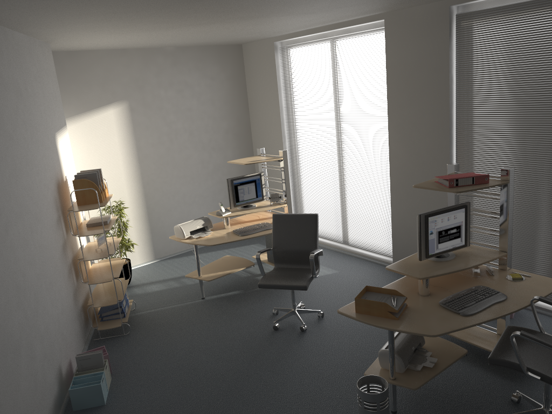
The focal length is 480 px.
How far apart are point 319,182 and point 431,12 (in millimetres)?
2747

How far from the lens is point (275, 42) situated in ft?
22.4

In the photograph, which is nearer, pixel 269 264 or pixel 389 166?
pixel 389 166

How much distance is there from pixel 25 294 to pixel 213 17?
9.14 feet

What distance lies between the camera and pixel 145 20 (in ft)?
13.5

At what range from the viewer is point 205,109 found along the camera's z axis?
7.20 metres

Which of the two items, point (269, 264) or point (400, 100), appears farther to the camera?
point (269, 264)

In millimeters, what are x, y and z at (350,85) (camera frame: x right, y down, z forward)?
(931, -1515, 5959)

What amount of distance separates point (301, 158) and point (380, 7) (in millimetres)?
2697

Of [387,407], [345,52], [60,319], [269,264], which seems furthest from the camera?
[269,264]

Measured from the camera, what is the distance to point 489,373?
3.77 metres

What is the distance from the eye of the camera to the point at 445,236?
375 centimetres

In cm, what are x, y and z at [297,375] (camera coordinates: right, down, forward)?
(18, 140, 399)

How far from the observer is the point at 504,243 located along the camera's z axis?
382 centimetres

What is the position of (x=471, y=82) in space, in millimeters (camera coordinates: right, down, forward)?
(1925, -1224, 4710)

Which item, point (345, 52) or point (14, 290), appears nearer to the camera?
point (14, 290)

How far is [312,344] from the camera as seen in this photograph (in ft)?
14.6

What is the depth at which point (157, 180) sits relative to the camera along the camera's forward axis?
6885 millimetres

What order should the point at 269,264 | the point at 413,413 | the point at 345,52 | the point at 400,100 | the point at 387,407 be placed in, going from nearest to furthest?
the point at 387,407, the point at 413,413, the point at 400,100, the point at 345,52, the point at 269,264

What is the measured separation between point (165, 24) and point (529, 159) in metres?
3.61

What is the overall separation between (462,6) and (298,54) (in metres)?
2.56

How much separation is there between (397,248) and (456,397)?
2491 millimetres

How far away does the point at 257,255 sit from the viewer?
466 centimetres
